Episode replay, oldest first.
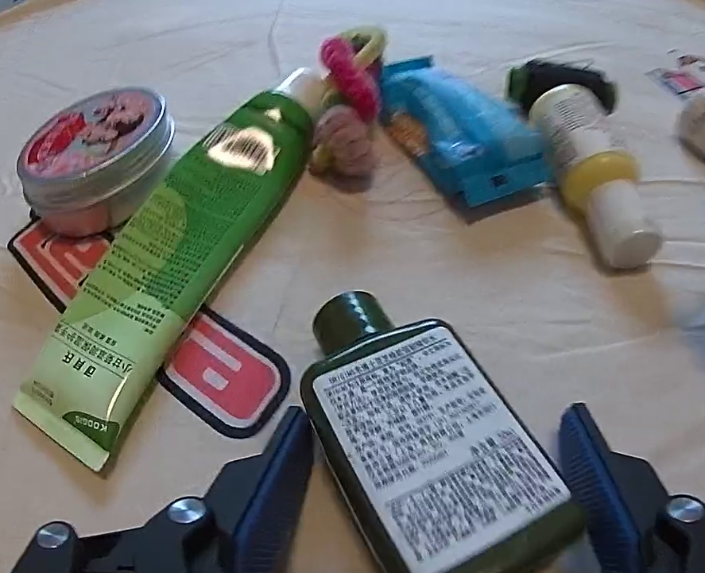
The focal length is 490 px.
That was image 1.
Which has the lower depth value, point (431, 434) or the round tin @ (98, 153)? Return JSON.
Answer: {"estimate": "point (431, 434)"}
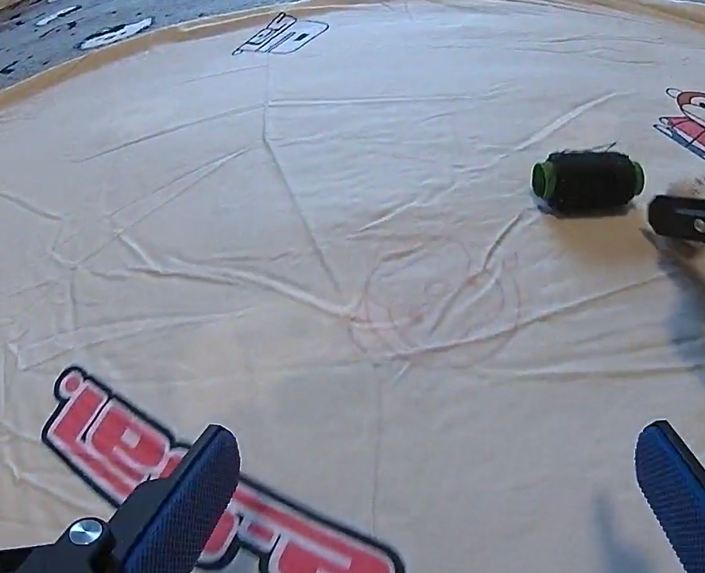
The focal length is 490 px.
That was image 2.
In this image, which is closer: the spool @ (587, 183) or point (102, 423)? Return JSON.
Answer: {"estimate": "point (102, 423)"}
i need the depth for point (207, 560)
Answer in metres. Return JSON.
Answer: {"estimate_m": 0.125}
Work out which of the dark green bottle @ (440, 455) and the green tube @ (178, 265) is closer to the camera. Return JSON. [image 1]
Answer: {"estimate": "dark green bottle"}
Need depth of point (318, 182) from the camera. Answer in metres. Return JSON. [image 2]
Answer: {"estimate_m": 0.237}
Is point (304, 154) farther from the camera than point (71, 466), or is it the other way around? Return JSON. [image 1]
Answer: {"estimate": "point (304, 154)"}
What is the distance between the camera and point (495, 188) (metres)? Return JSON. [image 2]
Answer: {"estimate_m": 0.225}
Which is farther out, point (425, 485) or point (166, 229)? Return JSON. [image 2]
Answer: {"estimate": "point (166, 229)"}
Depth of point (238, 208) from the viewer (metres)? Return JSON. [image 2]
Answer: {"estimate_m": 0.229}
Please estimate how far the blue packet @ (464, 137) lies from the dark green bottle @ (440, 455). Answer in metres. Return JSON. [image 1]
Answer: {"estimate_m": 0.122}
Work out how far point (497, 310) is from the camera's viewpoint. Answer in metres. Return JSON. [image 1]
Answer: {"estimate_m": 0.146}
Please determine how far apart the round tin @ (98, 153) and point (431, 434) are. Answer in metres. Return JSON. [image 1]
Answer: {"estimate_m": 0.147}
